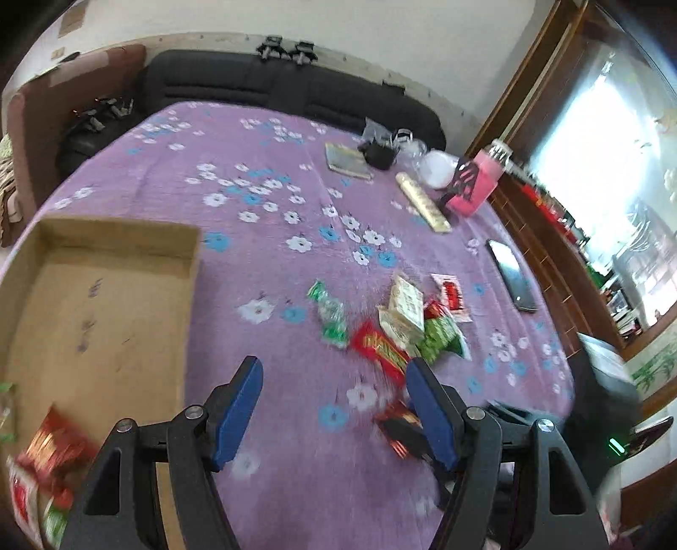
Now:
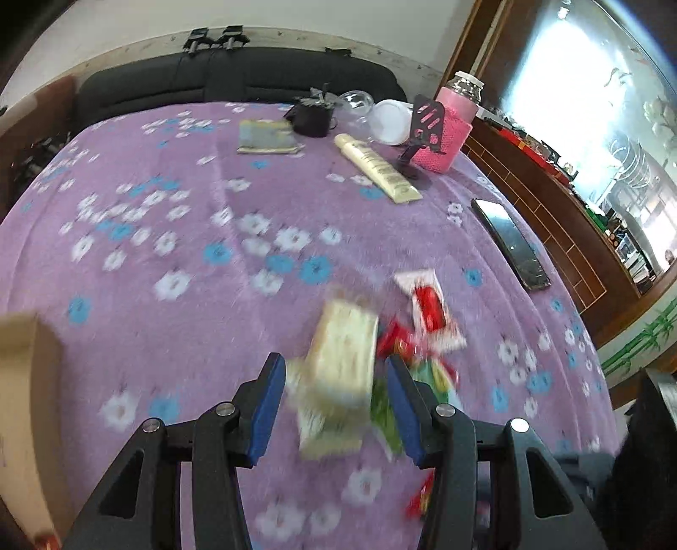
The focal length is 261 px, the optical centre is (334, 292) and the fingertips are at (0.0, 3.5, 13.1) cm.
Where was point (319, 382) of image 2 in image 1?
[399, 310]
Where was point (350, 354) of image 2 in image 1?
[411, 304]
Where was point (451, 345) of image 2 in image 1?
[463, 321]
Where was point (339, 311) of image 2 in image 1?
[403, 283]
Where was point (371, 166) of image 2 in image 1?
[421, 202]
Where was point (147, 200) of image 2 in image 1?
[267, 183]
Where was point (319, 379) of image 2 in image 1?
[398, 308]
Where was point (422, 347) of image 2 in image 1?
[447, 315]
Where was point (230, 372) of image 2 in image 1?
[341, 302]
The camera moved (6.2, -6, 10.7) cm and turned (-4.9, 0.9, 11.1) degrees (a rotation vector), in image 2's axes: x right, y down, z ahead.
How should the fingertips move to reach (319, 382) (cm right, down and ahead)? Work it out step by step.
In image 1: (399, 310)
Lens distortion: small
With the camera's turn undone = (399, 310) rotated by (4.9, -0.9, -11.1) degrees = (395, 275)
Shift in y = 275 - 382 = -107 px
Pixels from centre = 275 - 292 = -17 px
Depth = (focal length * move down - pixels from centre * move ahead) / shift = (261 * (-6) - (-17) * 10.7) / (-107) = (-1566 - (-181.9)) / (-107) = -1384.1 / (-107) = 12.9 cm
Right of the camera ≈ -0.8 cm
Down from the camera ≈ 4.7 cm
Offset = (right, down, depth) - fingertips = (-0.8, 4.7, 12.9) - (0.0, 3.5, 13.1) = (-0.8, 1.2, -0.2) cm
Is that point where the fingertips would close? maybe
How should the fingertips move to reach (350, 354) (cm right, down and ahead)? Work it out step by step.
In image 1: (411, 304)
Lens distortion: small
With the camera's turn undone = (411, 304) rotated by (4.9, -0.9, -11.1) degrees = (405, 267)
Shift in y = 267 - 354 = -87 px
Pixels from centre = 267 - 292 = -25 px
Depth = (focal length * move down - pixels from centre * move ahead) / shift = (261 * (-6) - (-25) * 10.7) / (-87) = (-1566 - (-267.5)) / (-87) = -1298.5 / (-87) = 14.9 cm
Right of the camera = (x - centre x) * depth / focal length = (350 - 334) * 14.9 / 261 = 0.9 cm
Down from the camera = (y - centre y) * depth / focal length = (354 - 292) * 14.9 / 261 = 3.5 cm
Offset = (right, down, depth) - fingertips = (0.9, 3.5, 14.9) - (0.0, 3.5, 13.1) = (0.9, 0.0, 1.8) cm
Is that point where the fingertips would close? no
